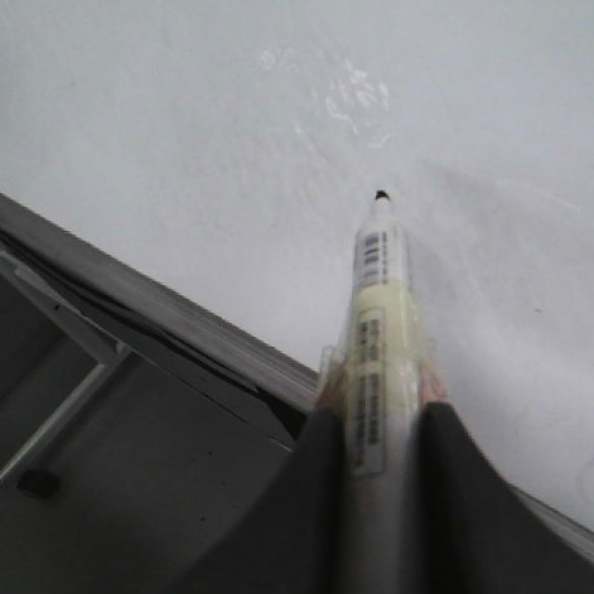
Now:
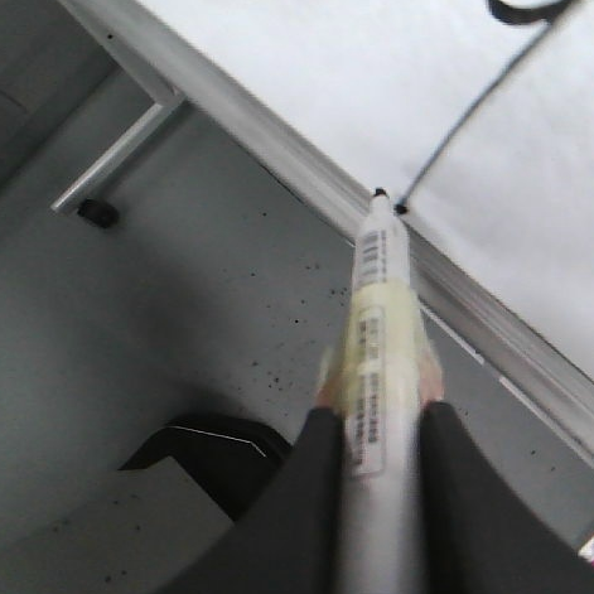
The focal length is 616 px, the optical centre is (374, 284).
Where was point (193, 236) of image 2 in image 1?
[138, 489]
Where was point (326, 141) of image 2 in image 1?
[245, 320]
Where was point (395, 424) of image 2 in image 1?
moved
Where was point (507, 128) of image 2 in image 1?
hidden
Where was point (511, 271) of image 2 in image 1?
hidden
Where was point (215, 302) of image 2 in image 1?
[164, 556]
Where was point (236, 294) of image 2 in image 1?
[187, 543]
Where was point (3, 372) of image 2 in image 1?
out of view
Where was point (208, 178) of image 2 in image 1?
[152, 428]
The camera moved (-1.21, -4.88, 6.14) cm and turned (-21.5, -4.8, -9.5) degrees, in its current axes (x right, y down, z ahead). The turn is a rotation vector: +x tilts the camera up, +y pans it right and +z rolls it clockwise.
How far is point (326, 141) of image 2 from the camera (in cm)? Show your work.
Same point in image 1: (245, 320)
Lens distortion: small
With the camera's turn undone = (245, 320) rotated by (21.5, 4.8, 9.5) degrees = (308, 65)
Shift in y = 65 − 141 = -76 px
Pixels from centre = 65 − 284 = -219 px
Depth = (focal length × move down − pixels from centre × move ahead) / shift = (616 × (-4.88) − (-219) × 6.14) / (-76) = (-3006.08 − (-1344.66)) / (-76) = -1661.42 / (-76) = 21.9 cm
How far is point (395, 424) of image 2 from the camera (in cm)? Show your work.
Same point in image 1: it moved, so can't triangulate
Depth ≈ 10.3 cm
